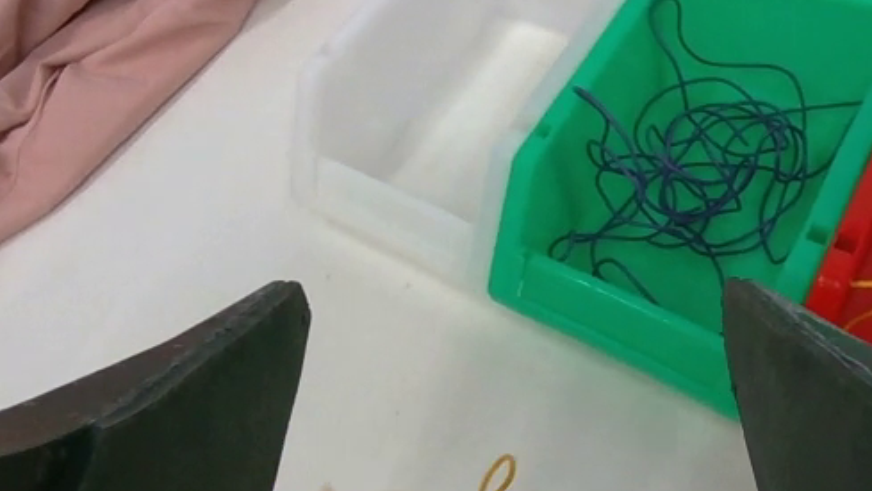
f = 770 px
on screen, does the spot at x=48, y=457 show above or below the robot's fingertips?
below
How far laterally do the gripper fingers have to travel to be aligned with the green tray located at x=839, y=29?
right 5.6 inches
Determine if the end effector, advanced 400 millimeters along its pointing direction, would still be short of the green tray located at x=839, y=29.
no
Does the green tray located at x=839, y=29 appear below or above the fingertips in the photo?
above
